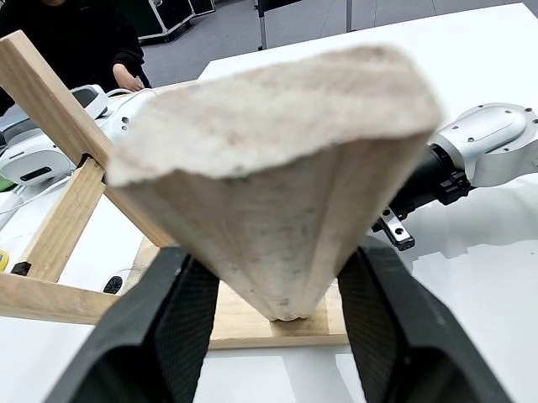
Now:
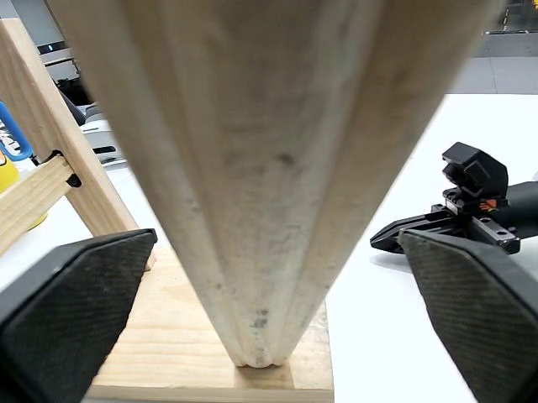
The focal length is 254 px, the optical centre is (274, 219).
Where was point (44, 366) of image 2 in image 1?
on the gripper
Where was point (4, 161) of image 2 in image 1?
out of view
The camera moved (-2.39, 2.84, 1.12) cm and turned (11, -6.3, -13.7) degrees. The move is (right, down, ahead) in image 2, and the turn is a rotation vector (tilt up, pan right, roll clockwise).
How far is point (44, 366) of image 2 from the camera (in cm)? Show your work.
Match in image 1: it moves with the camera, so can't triangulate
Depth by eye: about 4.9 cm
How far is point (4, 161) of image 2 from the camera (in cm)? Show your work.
Match in image 1: out of view, so can't triangulate
Depth by eye: about 36.5 cm
